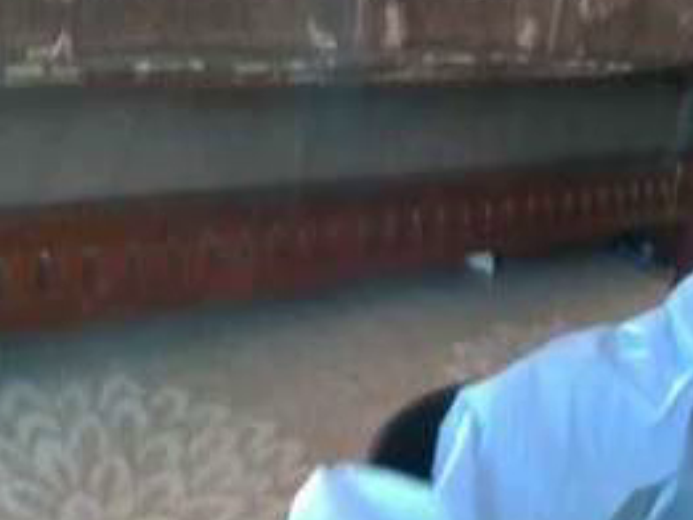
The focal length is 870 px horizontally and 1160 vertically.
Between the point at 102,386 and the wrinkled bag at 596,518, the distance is 0.686 meters.
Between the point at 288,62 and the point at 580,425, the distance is 0.514 meters.
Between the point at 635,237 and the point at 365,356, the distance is 0.537 meters.
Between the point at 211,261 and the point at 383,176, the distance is 0.228 meters.
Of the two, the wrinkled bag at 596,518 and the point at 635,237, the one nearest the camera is the wrinkled bag at 596,518.
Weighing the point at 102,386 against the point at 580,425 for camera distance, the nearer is the point at 580,425.
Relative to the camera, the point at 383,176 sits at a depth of 1.004 meters.
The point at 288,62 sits 0.778 meters from the camera.
